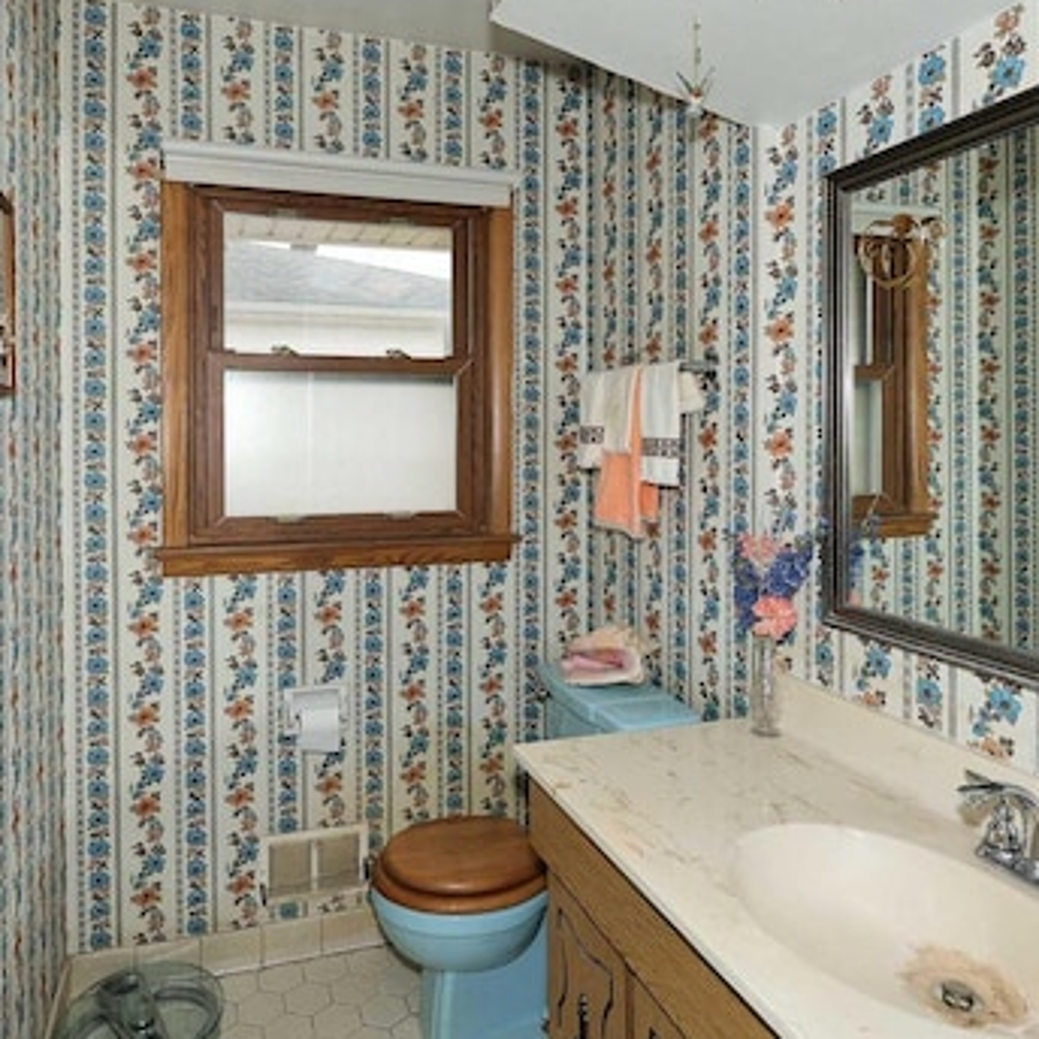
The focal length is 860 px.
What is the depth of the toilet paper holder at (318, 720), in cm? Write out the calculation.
Edges: (316, 686), (316, 753)
Actual size ≈ 18.8 cm
Size in the image = 753 - 686 = 67 px
Depth = focal length * actual size / size in the image = 860 * 18.8 / 67 = 241.3 cm
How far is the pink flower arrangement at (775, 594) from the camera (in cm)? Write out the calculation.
Edges: (776, 537), (777, 642)
Actual size ≈ 20.4 cm
Size in the image = sqrt((777 - 776)^2 + (642 - 537)^2) = 105 px
Depth = focal length * actual size / size in the image = 860 * 20.4 / 105 = 167.1 cm
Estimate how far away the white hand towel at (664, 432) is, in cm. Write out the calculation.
Edges: (661, 363), (661, 485)
Actual size ≈ 29.8 cm
Size in the image = 485 - 363 = 122 px
Depth = focal length * actual size / size in the image = 860 * 29.8 / 122 = 210.1 cm
